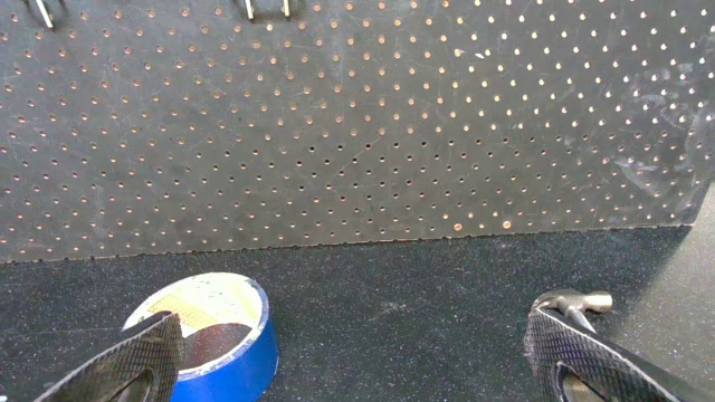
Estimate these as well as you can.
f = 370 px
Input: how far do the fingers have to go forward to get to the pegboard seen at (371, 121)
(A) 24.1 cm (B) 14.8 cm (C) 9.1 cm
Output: (A) 24.1 cm
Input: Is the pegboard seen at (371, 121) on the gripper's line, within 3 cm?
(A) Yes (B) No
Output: (A) Yes
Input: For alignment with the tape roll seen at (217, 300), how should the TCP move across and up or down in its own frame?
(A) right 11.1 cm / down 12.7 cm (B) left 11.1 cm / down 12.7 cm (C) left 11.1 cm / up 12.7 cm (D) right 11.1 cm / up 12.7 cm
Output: (B) left 11.1 cm / down 12.7 cm
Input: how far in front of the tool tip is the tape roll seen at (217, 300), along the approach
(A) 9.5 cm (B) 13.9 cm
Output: (B) 13.9 cm
